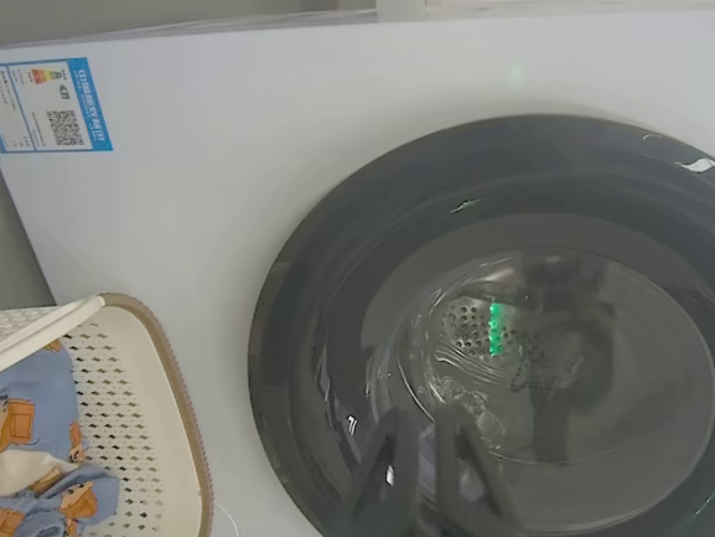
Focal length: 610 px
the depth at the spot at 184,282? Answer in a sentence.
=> The estimated depth of the spot at 184,282 from the camera is 543 millimetres.
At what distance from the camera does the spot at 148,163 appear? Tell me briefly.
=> The scene depth at the spot at 148,163 is 503 millimetres.
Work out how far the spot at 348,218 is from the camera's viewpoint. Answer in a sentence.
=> From the look of it, the spot at 348,218 is 446 millimetres from the camera.
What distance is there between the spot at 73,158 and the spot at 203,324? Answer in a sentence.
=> The real-world distance between the spot at 73,158 and the spot at 203,324 is approximately 166 millimetres.
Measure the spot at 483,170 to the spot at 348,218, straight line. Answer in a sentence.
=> The spot at 483,170 and the spot at 348,218 sit about 102 millimetres from each other.
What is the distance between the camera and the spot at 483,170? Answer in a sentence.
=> Looking through the camera, the spot at 483,170 is about 407 millimetres away.
